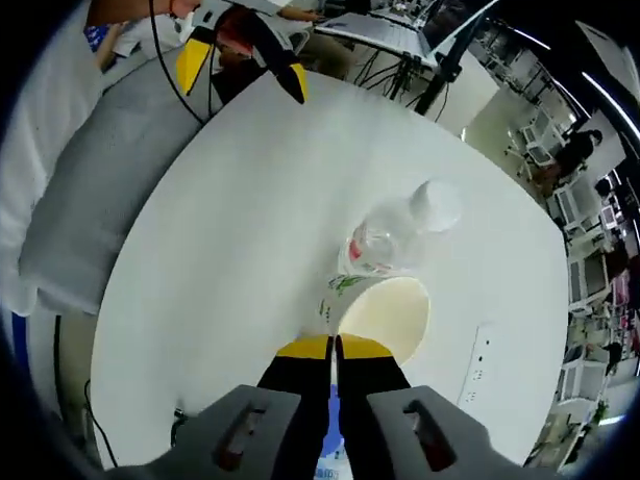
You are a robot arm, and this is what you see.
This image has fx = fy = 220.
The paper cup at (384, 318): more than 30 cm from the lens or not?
no
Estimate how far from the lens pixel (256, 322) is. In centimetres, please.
The camera is 23.5 cm from pixel (256, 322).
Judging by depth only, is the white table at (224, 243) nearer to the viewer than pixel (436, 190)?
no
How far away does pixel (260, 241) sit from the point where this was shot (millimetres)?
Somewhere near 269 mm.
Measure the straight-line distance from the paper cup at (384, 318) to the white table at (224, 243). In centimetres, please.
I get 21.3 cm.
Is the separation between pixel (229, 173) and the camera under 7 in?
no
